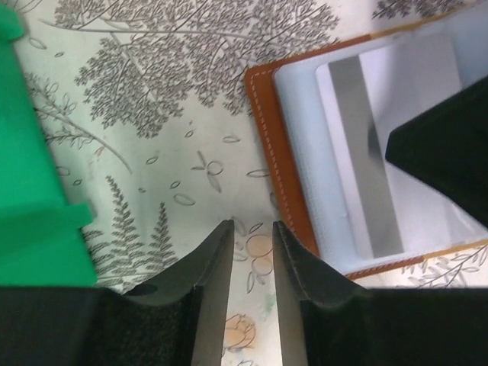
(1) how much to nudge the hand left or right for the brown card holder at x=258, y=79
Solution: right: 0.2 centimeters
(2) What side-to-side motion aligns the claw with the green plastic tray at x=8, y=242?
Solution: left: 7.3 centimeters
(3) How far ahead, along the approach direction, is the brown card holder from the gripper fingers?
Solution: 5.0 centimeters
